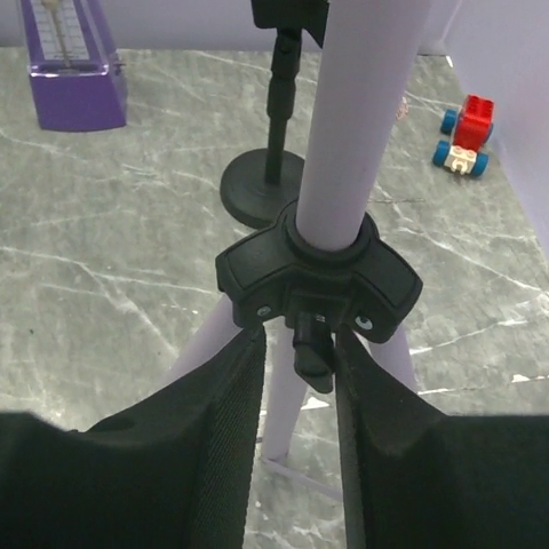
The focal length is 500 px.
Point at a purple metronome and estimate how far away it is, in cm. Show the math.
Pixel: (79, 86)
Edge pixels: (29, 69), (118, 57)
Size in the image = √((118 − 29)² + (69 − 57)²) = 90 px
Actual size ≈ 9.0 cm
Depth = focal length × actual size ÷ size in the image = 500 × 9.0 ÷ 90 = 50.0 cm
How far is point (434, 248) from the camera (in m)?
0.536
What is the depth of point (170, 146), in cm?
56.5
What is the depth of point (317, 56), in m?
0.701
